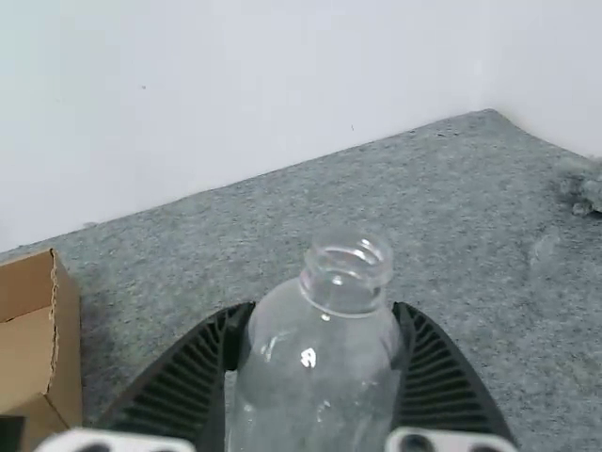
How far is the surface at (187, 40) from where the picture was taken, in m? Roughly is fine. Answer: 0.42 meters
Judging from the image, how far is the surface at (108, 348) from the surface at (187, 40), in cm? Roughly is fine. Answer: 29 centimeters
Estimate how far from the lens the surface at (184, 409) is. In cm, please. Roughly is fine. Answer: 8 centimeters
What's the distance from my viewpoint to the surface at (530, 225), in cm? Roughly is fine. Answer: 39 centimeters
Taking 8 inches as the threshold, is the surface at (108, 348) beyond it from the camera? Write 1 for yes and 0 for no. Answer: 1
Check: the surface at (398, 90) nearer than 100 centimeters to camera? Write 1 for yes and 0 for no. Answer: 1
